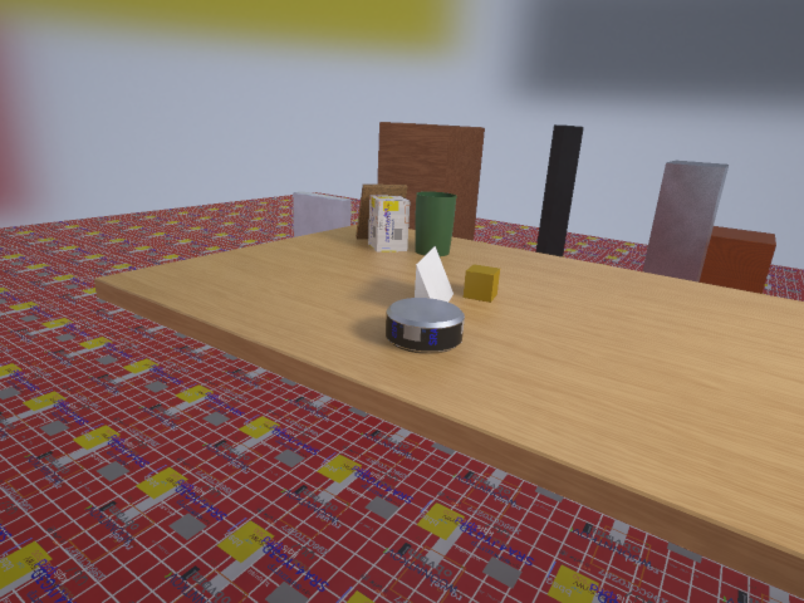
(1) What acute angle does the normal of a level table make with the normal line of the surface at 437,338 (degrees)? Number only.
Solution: 90
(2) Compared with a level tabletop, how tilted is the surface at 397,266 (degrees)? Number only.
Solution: 0
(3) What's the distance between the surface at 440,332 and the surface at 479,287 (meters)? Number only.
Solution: 0.193
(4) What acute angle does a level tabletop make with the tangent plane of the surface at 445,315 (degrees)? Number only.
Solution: 2
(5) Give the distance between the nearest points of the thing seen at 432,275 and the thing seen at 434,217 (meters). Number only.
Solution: 0.195
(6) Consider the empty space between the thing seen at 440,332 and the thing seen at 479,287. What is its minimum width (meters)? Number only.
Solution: 0.118
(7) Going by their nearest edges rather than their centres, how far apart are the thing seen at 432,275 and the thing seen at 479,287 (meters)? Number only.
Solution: 0.015
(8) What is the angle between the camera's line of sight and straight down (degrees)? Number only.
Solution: 71
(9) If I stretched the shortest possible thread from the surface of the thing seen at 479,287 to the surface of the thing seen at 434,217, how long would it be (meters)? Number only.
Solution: 0.188
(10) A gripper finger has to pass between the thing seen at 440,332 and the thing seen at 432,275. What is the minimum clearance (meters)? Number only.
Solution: 0.025
